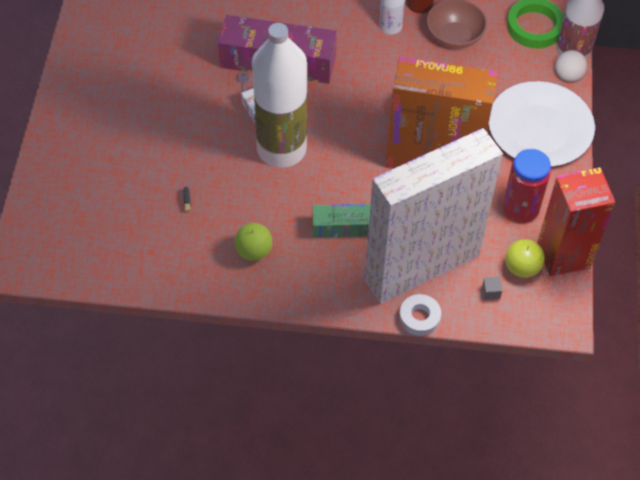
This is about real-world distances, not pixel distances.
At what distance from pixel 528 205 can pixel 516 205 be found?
0.068ft

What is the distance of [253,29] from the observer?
7.527 ft

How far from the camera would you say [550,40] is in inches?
92.71

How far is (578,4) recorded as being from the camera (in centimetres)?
224.5

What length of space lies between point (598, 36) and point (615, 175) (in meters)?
0.447

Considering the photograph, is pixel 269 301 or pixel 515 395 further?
pixel 515 395

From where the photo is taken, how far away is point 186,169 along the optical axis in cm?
221.5

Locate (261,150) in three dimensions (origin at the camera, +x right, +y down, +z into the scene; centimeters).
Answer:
(-10.2, -15.7, 220.4)

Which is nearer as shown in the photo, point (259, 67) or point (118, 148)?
point (259, 67)

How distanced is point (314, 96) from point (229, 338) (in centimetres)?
94.4

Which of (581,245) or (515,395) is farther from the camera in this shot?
(515,395)

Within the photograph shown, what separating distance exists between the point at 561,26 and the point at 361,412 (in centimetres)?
108.6

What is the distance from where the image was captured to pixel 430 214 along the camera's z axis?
1911 millimetres

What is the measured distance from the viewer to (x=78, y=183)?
219.7 centimetres

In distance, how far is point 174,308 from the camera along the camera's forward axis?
2068mm

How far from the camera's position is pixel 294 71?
2020 mm

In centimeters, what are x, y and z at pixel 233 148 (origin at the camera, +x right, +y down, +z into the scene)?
(-15.4, -16.3, 224.0)
